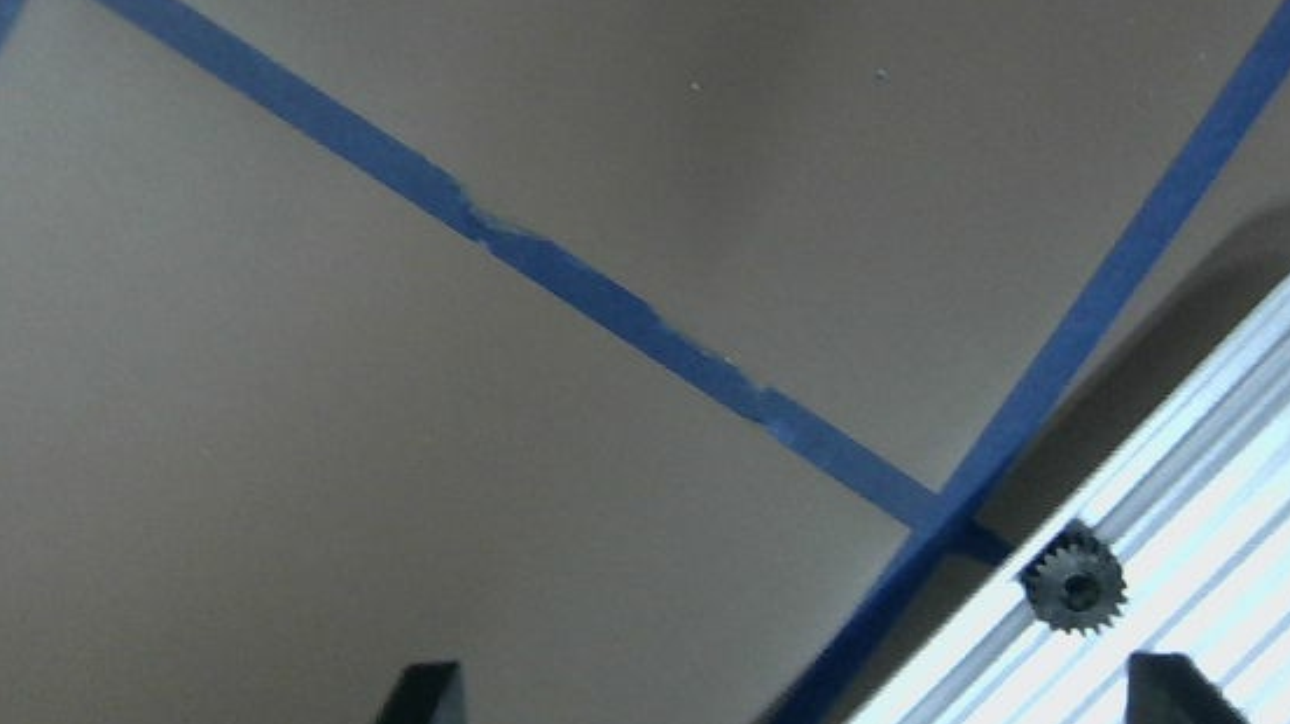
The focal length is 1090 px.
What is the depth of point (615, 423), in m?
0.25
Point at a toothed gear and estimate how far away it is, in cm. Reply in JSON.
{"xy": [1073, 582], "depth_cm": 24.1}
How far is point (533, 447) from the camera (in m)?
0.25
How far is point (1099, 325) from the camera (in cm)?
24.3
